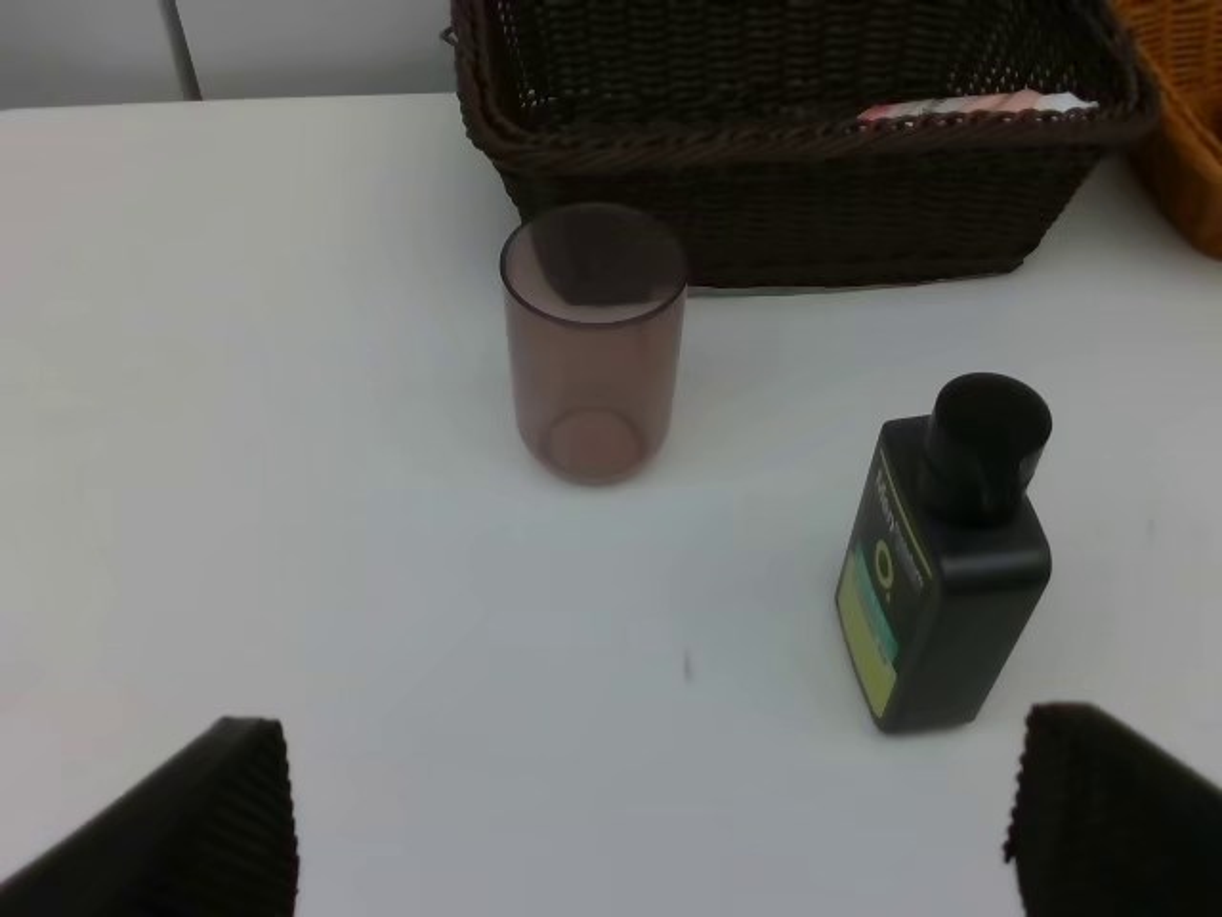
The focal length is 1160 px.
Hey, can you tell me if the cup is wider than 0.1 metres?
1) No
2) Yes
1) No
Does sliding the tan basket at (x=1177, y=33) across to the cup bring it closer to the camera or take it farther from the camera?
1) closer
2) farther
1) closer
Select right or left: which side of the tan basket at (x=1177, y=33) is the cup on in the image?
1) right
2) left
2) left
